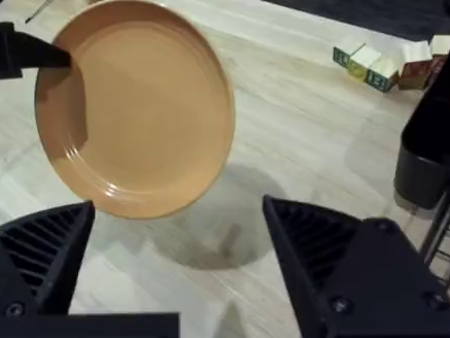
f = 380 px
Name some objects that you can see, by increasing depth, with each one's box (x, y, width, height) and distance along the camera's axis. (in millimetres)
- small toy block: [397, 41, 35, 49]; 456 mm
- small toy block: [366, 56, 33, 36]; 495 mm
- small toy block: [348, 45, 33, 36]; 512 mm
- small toy block: [333, 38, 32, 31]; 529 mm

